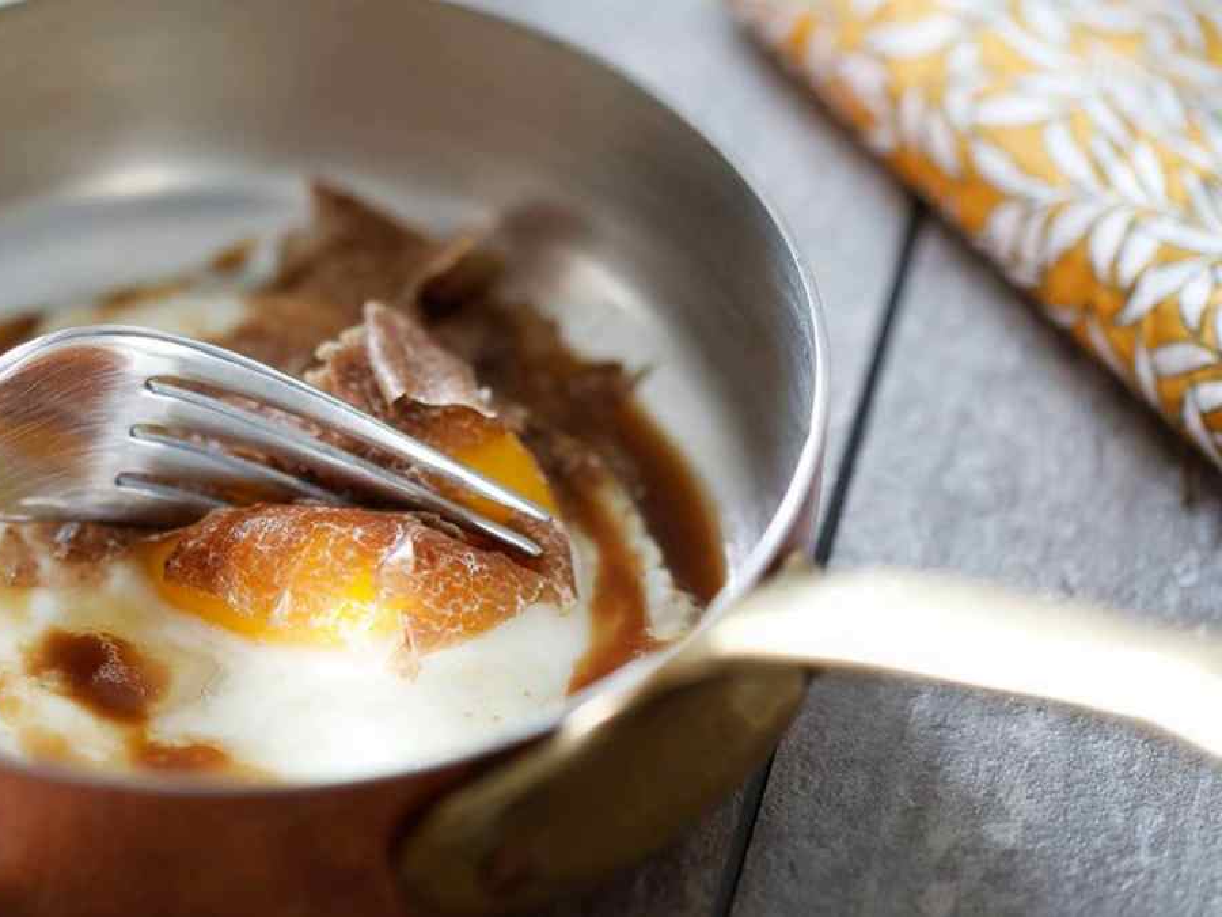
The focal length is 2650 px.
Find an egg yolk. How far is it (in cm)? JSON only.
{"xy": [353, 565], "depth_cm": 29.1}
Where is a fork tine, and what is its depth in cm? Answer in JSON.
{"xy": [331, 416], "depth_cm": 29.6}
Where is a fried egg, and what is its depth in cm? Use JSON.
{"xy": [185, 616], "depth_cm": 29.7}
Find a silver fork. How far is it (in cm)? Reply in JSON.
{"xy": [82, 438], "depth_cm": 29.7}
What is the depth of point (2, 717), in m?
0.285
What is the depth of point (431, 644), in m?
0.289
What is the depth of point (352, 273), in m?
0.350
